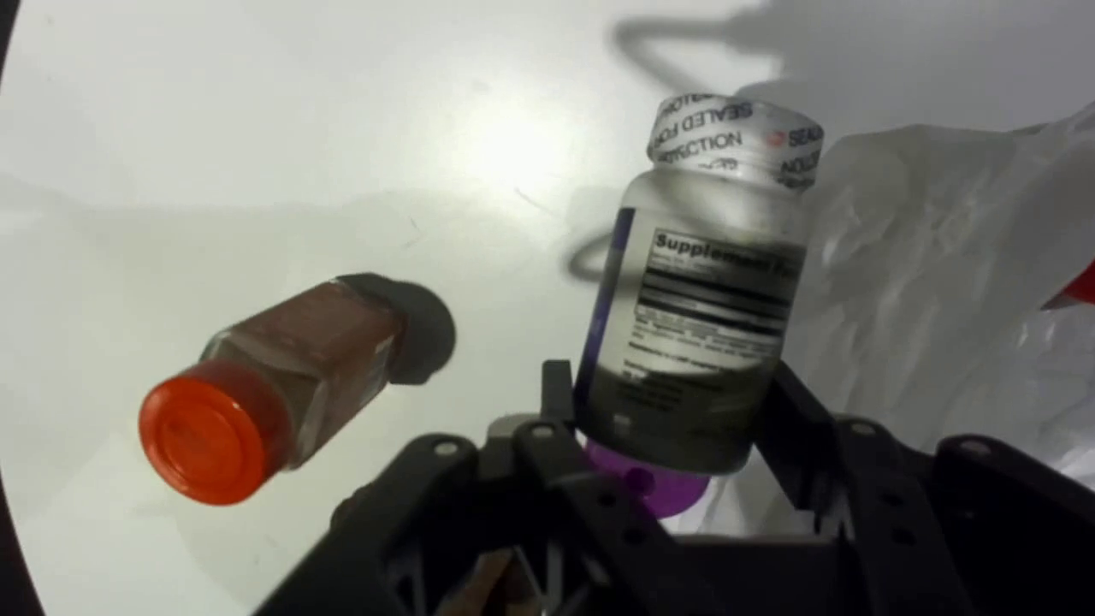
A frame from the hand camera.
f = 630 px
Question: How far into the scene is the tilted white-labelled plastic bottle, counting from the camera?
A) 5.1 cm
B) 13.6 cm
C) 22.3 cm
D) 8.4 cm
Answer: B

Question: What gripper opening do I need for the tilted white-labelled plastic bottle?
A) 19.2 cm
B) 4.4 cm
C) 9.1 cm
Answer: B

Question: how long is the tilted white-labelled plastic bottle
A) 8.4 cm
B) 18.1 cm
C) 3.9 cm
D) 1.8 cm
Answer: A

